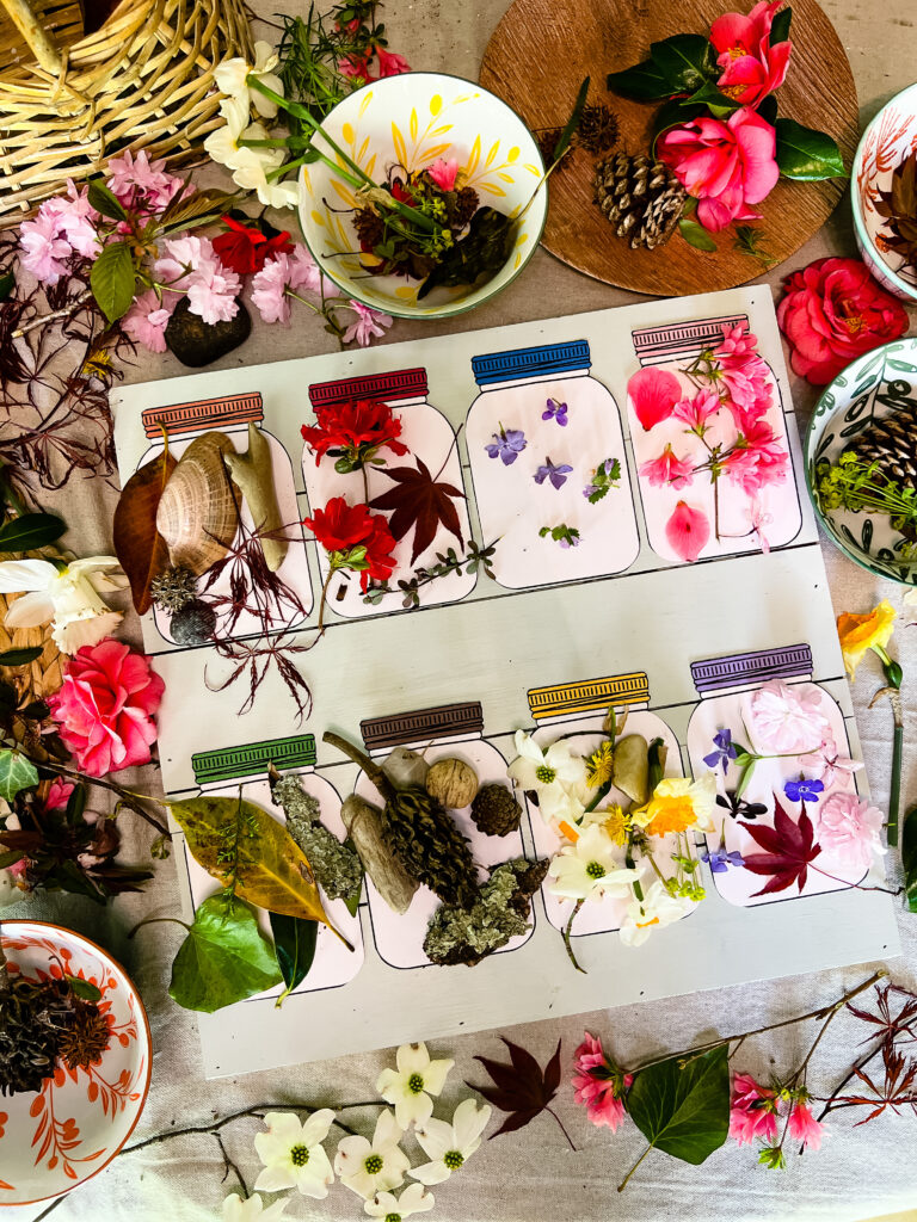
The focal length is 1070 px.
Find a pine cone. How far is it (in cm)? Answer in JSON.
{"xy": [639, 198], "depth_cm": 68.4}
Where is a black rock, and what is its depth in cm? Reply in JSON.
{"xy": [204, 335], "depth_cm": 69.8}
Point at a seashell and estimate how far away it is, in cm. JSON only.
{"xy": [199, 506], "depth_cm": 67.9}
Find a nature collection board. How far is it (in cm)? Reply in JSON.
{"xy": [512, 659], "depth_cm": 69.9}
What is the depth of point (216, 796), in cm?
69.0
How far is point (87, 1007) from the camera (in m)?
0.666
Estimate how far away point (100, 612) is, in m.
0.695
